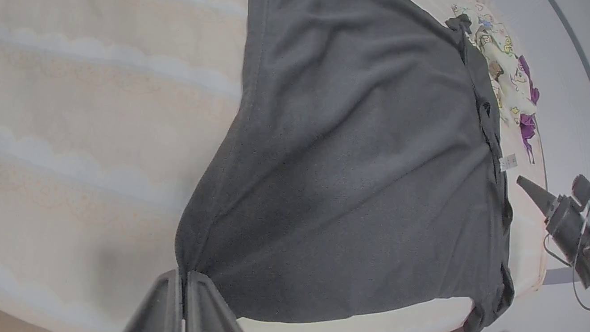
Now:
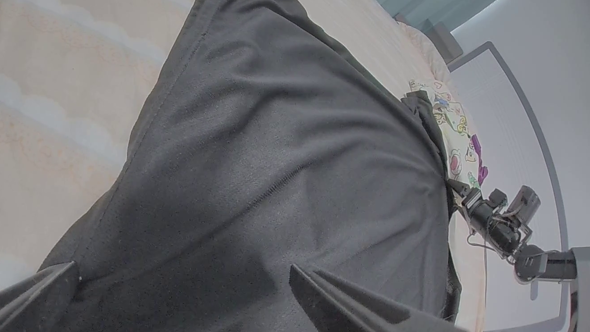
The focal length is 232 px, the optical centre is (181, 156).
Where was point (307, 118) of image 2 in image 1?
[370, 46]
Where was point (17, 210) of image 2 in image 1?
[172, 143]
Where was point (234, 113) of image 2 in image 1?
[315, 46]
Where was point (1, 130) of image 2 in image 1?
[139, 85]
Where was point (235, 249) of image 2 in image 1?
[341, 151]
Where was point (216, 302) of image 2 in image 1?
[336, 192]
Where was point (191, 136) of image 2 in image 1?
[289, 67]
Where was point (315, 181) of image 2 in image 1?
[387, 98]
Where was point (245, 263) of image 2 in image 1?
[350, 162]
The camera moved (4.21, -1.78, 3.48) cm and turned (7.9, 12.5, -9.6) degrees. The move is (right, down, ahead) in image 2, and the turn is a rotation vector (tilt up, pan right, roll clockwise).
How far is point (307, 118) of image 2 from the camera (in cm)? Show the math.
Same point in image 1: (370, 46)
Lens distortion: too large to triangulate
Depth ≈ 17.9 cm
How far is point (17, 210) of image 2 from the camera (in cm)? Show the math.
Same point in image 1: (172, 143)
Lens distortion: too large to triangulate
Depth ≈ 9.2 cm
